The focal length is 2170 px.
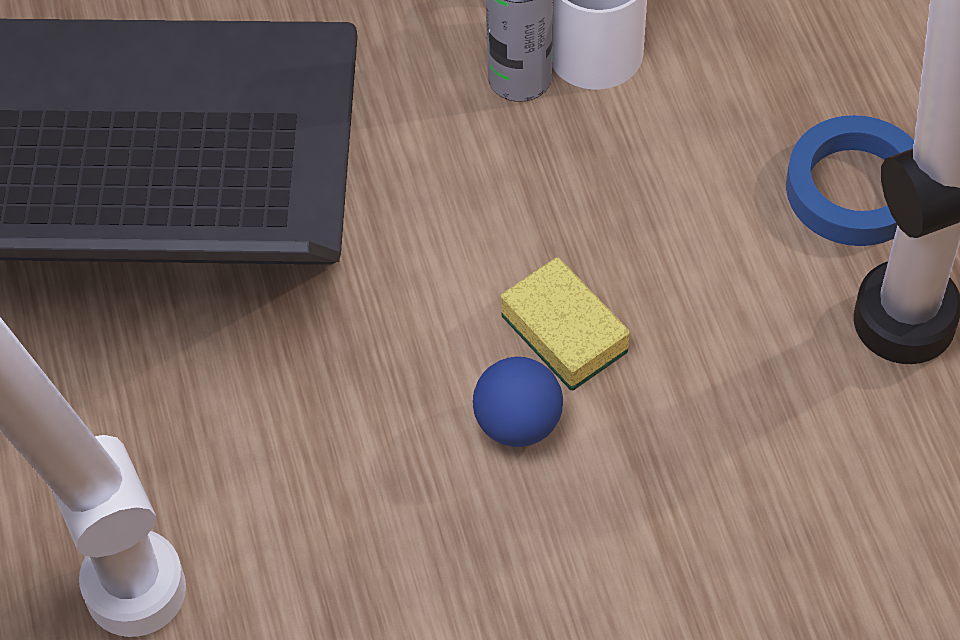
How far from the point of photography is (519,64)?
1.738m

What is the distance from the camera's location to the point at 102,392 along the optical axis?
1648 millimetres

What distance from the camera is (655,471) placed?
1.603 m

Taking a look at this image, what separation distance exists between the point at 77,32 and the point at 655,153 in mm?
495

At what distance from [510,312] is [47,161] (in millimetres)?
402

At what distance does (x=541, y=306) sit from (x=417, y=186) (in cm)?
16.9

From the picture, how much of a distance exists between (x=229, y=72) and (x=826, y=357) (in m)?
0.544

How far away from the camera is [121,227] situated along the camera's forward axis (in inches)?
67.44

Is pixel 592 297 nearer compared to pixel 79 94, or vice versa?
pixel 592 297

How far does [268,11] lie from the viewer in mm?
1841

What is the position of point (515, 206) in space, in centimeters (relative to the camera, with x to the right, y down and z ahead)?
(2.8, -9.1, 173.0)

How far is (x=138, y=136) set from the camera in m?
1.758

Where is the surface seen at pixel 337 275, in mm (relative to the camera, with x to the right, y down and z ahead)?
(-112, -35, 1699)

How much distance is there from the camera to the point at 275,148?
5.741 ft

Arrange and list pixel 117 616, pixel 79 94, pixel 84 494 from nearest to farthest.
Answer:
pixel 84 494, pixel 117 616, pixel 79 94

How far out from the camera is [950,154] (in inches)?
57.15

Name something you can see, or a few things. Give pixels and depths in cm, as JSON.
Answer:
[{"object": "ball", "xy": [517, 401], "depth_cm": 156.4}]

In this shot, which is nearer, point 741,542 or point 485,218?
point 741,542
